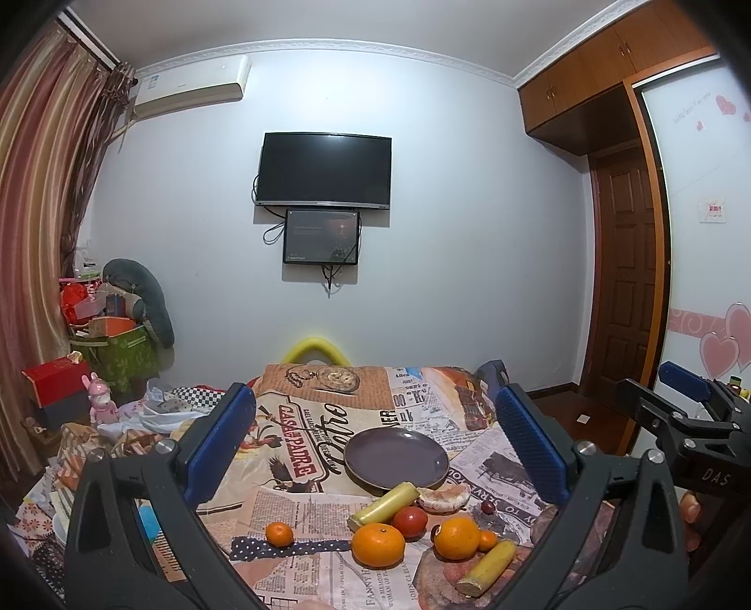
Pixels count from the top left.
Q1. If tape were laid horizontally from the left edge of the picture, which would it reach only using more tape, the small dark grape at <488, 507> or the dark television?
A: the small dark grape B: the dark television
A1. A

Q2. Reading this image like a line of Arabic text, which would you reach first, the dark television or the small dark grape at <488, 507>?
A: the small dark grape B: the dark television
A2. A

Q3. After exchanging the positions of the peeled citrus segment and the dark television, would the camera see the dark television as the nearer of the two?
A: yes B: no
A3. A

